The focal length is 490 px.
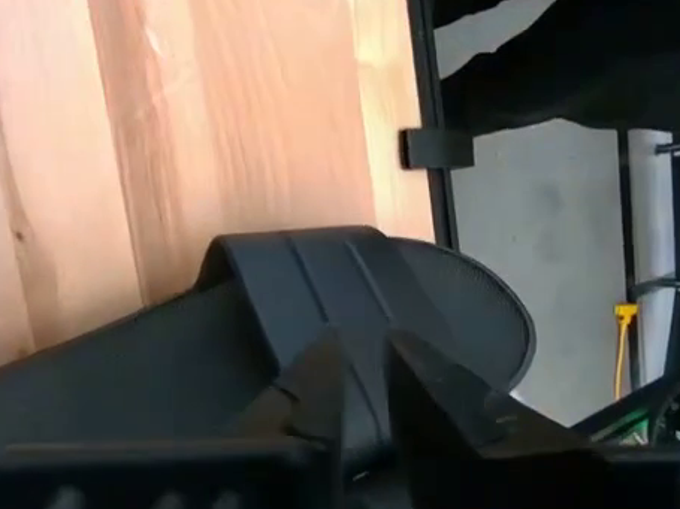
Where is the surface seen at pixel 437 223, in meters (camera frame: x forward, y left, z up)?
(0.315, -0.062, 0.020)

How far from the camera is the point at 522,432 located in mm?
62

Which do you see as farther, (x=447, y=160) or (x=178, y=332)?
(x=447, y=160)

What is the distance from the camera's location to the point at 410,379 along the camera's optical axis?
0.08m

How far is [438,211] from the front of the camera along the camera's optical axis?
0.32 metres

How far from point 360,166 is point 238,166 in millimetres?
76

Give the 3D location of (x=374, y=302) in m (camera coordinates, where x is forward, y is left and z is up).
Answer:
(0.183, -0.013, -0.018)

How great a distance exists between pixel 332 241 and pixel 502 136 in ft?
4.53

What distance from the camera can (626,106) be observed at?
683 mm

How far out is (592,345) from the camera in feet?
5.64

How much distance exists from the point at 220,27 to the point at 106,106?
0.235ft

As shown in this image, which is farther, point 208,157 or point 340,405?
point 208,157

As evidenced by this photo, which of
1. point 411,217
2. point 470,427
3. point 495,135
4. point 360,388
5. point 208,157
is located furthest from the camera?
point 495,135

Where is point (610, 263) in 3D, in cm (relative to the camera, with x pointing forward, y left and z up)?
(174.8, -95.8, -3.2)

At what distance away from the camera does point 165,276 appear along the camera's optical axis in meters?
0.23

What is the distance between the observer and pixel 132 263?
0.23 metres

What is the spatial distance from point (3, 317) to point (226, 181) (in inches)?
4.60

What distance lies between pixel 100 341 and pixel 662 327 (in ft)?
7.13

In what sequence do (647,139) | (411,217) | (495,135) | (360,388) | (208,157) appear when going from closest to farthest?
1. (360,388)
2. (208,157)
3. (411,217)
4. (495,135)
5. (647,139)

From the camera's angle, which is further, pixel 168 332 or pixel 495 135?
pixel 495 135

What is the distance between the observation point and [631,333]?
183.3 centimetres

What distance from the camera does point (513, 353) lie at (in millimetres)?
218

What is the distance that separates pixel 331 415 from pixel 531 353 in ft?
0.60
